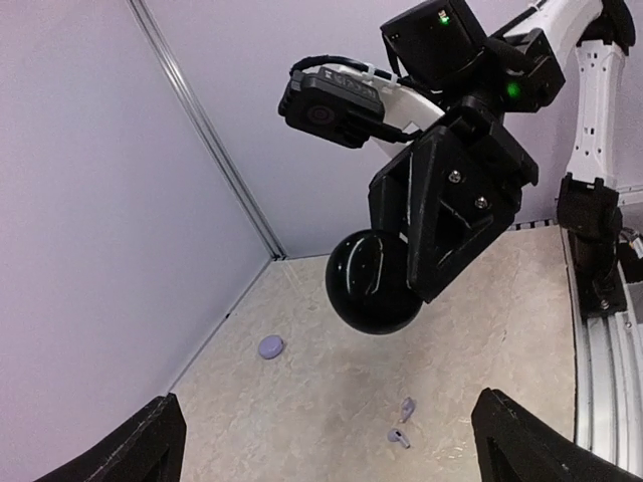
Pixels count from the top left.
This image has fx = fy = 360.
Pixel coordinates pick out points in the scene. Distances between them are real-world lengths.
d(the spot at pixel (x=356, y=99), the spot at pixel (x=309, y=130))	3 cm
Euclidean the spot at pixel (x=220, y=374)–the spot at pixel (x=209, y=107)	62 cm
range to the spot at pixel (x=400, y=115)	20 cm
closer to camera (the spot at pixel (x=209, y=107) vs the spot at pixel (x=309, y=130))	The spot at pixel (x=309, y=130)
